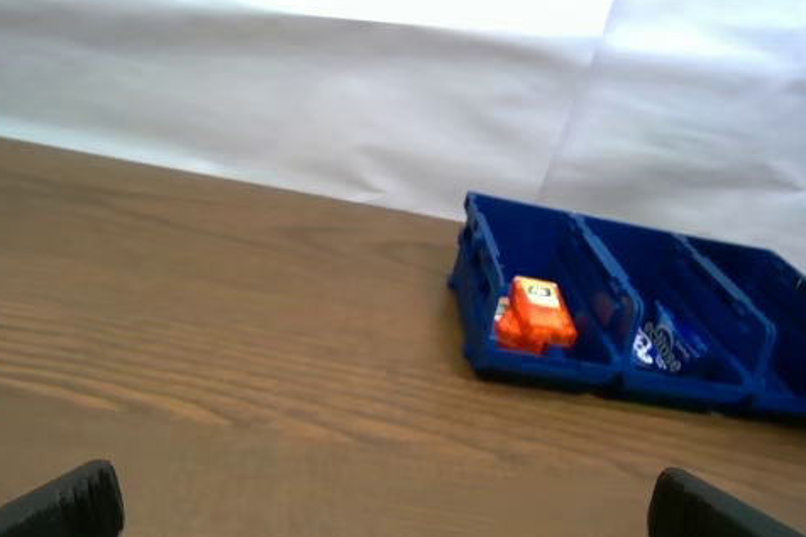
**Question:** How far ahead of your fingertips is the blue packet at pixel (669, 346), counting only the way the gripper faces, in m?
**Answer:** Looks like 0.319 m.

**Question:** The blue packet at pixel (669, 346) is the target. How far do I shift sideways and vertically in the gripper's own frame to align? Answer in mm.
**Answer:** Shift 217 mm to the right and 157 mm down.

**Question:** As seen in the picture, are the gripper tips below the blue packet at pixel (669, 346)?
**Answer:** Yes.

